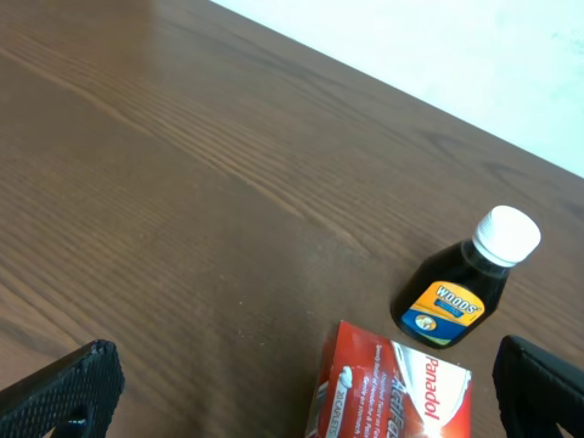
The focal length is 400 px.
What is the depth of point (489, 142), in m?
0.548
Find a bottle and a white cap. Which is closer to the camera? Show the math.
Bottle: at (448, 298), depth ≈ 24.7 cm
White cap: at (507, 236), depth ≈ 21.3 cm
Compare the depths: 21.3 < 24.7
Answer: white cap
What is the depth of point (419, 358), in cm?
23.5
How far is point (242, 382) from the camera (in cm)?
23.0
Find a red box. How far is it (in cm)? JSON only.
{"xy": [391, 393], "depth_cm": 21.3}
